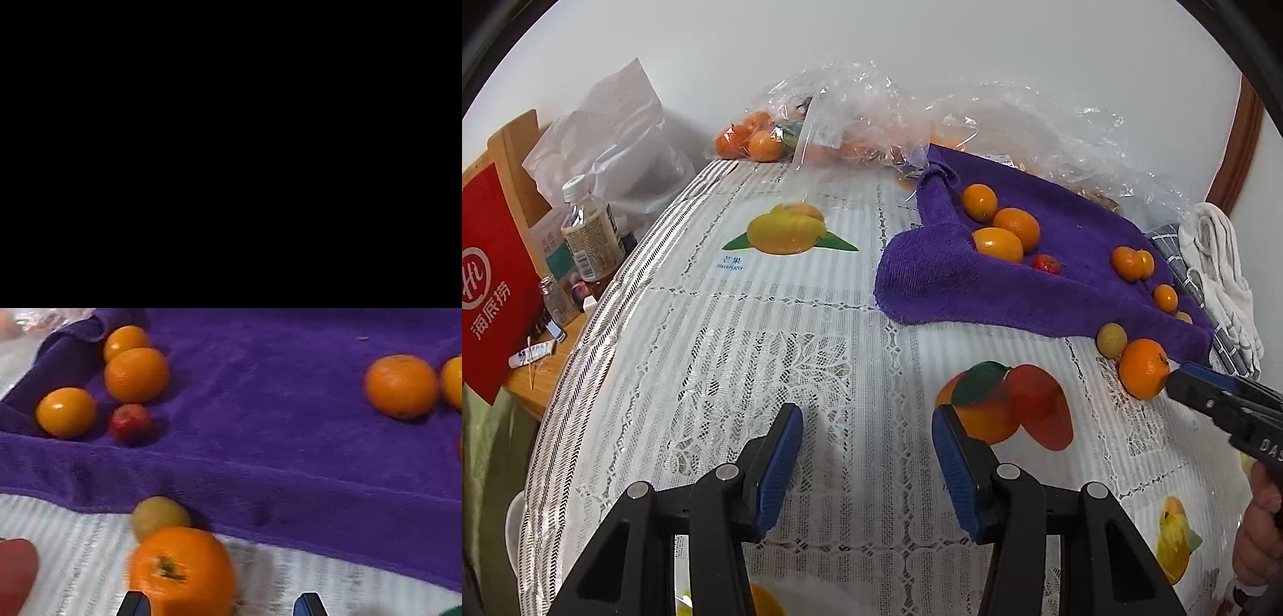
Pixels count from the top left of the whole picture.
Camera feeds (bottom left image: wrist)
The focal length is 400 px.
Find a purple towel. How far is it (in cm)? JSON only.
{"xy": [279, 449], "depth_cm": 20.6}
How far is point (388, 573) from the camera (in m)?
0.158
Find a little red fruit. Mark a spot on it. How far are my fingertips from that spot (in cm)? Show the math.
Where the fingertips would meet: at (224, 611), depth ≈ 12.9 cm
Little red fruit: at (131, 421), depth ≈ 21.1 cm
Ahead = object depth - fingertip depth = 21.1 - 12.9 = 8.2 cm
Right of the fingertips ≈ -5.0 cm
Down from the fingertips ≈ -8.0 cm
Total distance = √(ahead² + right² + down²) = √(8.2² + (-5.0)² + (-8.0)²) = 12.5 cm
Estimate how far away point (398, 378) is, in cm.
19.4
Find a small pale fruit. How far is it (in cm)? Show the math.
Location: (160, 517)
Edges: (131, 524), (183, 507)
Size in pixels = √((183 - 131)² + (524 - 507)²) = 55 px
True size ≈ 2.3 cm
Distance = focal length × true size / size in pixels = 400 × 2.3 / 55 = 16.7 cm
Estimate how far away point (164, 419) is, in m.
0.232
